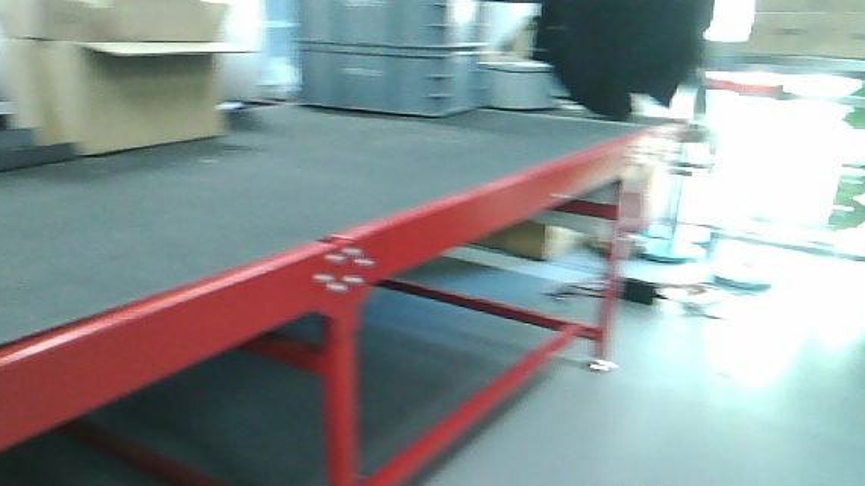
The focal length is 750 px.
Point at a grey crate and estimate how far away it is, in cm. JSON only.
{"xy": [433, 82], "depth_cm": 215.2}
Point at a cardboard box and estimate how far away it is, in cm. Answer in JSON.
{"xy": [106, 97], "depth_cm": 149.8}
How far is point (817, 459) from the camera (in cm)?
208.6
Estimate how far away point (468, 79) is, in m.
2.274
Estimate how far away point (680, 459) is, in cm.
206.9
